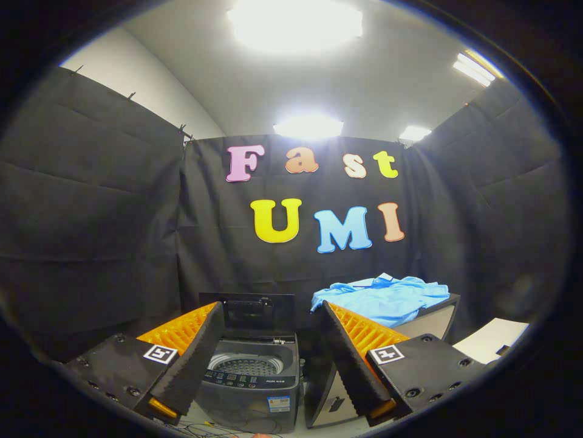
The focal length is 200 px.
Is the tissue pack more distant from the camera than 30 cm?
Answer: I can't answer that: there isn't a tissue pack in the photo.
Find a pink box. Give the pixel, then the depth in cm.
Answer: I can't answer that: there isn't a pink box in the photo.
